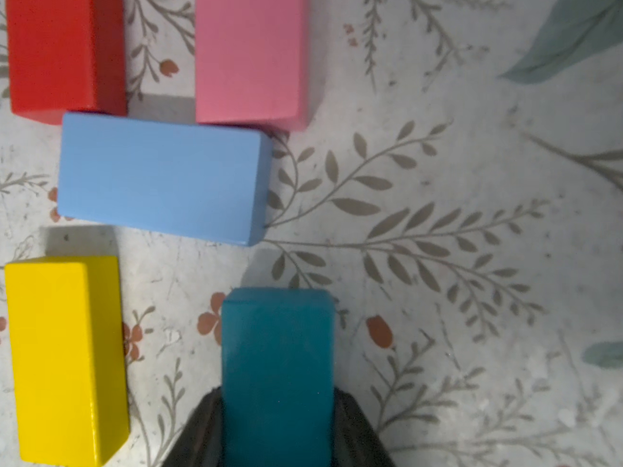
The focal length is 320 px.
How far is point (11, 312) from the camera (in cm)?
10.0
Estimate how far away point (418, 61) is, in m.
0.088
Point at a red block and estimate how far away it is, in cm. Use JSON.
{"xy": [60, 32], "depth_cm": 9.2}
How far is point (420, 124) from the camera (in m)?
0.088
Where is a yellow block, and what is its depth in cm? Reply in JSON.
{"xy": [66, 360], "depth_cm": 9.8}
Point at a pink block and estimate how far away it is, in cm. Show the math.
Position in the image: (250, 32)
Endpoints: (195, 39), (308, 39)
Span in pixels = 308 - 195 = 113 px
True span: about 3.0 cm
Depth = focal length * true span / span in pixels = 320 * 3.0 / 113 = 8.5 cm
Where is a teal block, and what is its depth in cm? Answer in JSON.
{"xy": [275, 340], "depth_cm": 8.2}
